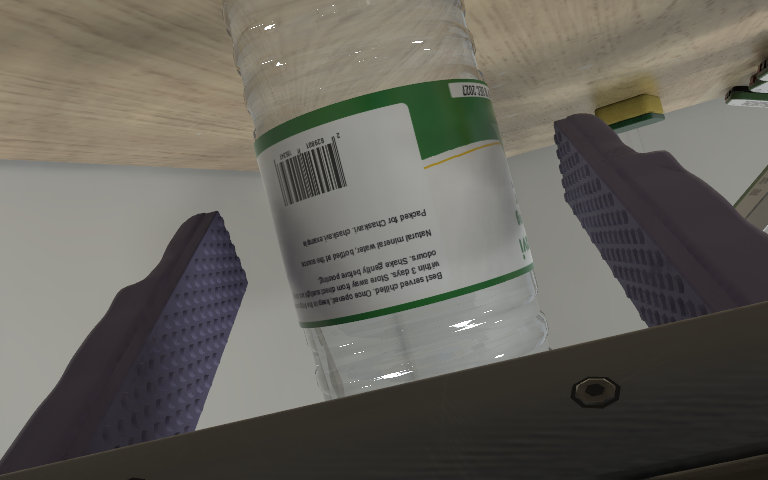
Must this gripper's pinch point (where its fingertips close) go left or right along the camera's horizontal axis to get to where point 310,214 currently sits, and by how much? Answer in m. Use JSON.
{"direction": "left", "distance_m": 0.020}

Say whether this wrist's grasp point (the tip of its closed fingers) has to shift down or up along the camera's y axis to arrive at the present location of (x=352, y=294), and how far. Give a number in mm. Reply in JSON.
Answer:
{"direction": "down", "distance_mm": 22}

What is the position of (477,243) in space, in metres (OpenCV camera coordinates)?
(0.022, 0.001, 0.157)

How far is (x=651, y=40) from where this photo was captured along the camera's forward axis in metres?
0.505

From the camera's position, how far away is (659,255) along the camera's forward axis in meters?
0.108

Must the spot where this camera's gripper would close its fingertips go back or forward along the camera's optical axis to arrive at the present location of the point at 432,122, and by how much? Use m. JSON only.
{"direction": "back", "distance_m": 0.030}

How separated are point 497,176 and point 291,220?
5.1 centimetres

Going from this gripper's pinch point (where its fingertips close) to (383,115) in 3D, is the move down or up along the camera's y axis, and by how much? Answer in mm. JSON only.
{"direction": "up", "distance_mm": 19}

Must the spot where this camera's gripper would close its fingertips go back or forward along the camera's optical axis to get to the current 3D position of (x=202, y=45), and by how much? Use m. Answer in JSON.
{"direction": "forward", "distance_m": 0.091}

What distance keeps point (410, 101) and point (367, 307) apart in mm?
48

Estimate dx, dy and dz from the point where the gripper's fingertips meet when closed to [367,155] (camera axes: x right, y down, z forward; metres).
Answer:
(-0.006, -0.010, -0.033)

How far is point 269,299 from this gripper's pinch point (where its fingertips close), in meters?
0.475

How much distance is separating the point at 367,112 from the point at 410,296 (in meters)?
0.043

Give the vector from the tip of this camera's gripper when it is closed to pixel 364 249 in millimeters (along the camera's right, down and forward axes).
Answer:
(-7, 11, -31)

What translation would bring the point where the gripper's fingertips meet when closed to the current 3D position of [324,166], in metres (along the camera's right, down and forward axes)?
(-0.016, -0.008, -0.030)

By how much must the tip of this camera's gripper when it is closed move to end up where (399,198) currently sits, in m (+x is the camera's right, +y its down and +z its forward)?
(0.001, 0.000, -0.033)

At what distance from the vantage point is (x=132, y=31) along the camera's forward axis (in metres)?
0.245

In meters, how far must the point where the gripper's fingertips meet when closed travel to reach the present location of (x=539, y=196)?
1.155

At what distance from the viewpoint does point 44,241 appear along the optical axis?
40.5 centimetres

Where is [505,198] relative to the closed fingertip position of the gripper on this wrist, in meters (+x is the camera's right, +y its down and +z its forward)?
(0.027, -0.001, -0.019)
